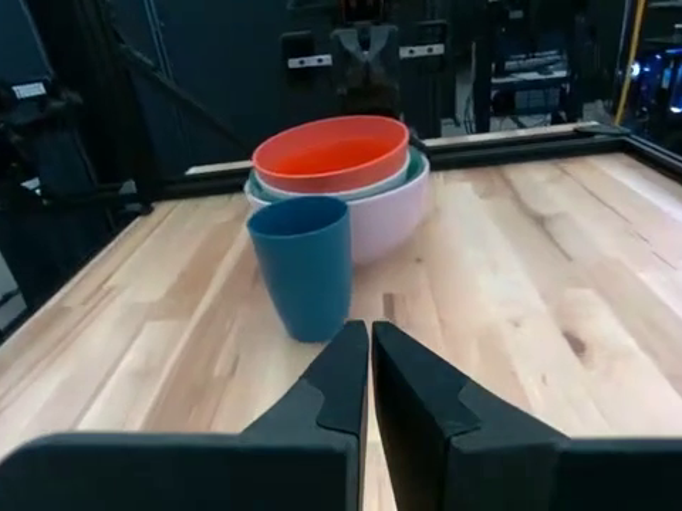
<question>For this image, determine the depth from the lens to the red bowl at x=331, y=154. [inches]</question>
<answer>~19.8 in</answer>
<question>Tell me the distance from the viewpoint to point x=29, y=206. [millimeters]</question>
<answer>~761 mm</answer>
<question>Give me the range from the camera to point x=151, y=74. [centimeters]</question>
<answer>~65.0 cm</answer>
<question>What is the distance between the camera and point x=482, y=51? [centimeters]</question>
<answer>~251.6 cm</answer>
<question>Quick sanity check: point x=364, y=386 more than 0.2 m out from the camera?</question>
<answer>no</answer>
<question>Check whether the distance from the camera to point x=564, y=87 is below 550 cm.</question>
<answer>yes</answer>
